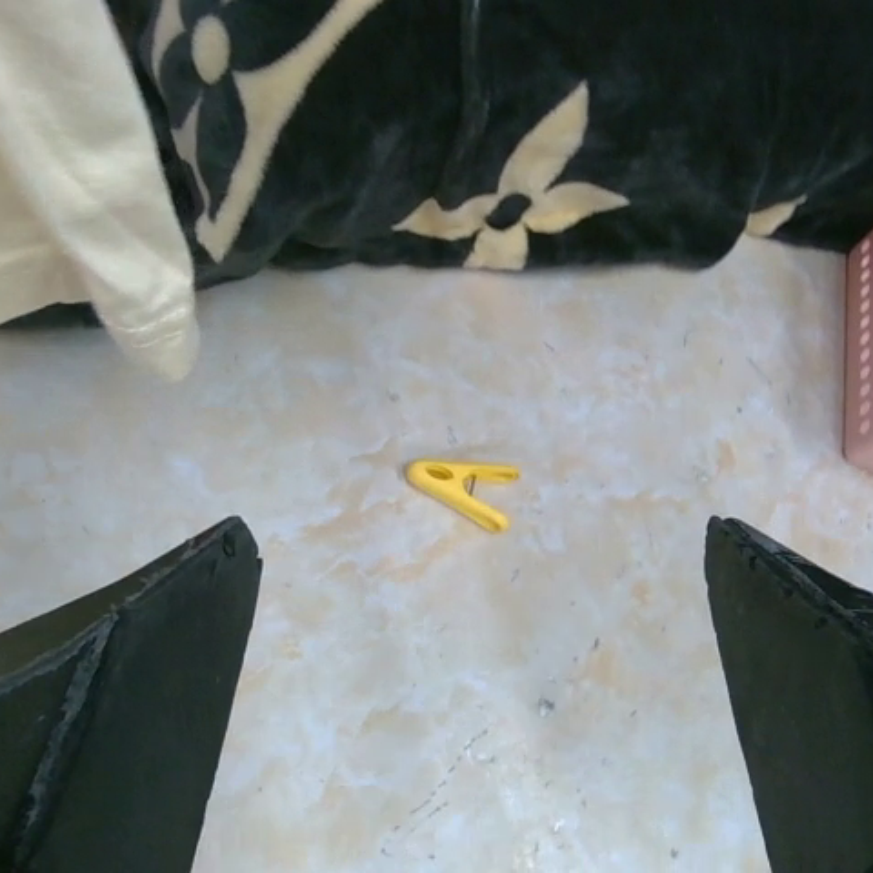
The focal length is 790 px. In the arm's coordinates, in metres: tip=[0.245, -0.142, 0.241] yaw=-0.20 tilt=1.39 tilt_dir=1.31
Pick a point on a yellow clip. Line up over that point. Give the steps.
Yellow clip: pixel (442, 477)
Going straight down, the gripper lands at: (323, 726)
Error right in the picture ≈ 0.049 m
Error up in the picture ≈ 0.123 m
Picture right, in the arm's axes = (cos(yaw), sin(yaw)) = (cos(-0.20), sin(-0.20)) = (0.980, -0.199)
Picture up, in the arm's axes = (-sin(yaw), cos(yaw)) = (0.199, 0.980)
Move = error right × picture right + error up × picture up = 0.049 × (0.980, -0.199) + 0.123 × (0.199, 0.980) = (0.072, 0.111) m
New position = tip + move = (0.245, -0.142) + (0.072, 0.111) = (0.317, -0.031) m
Distance to move = √(0.072² + 0.111²) = 0.132 m
Lined up already (within 0.02 m)? 0.132 ≥ 0.02, so no
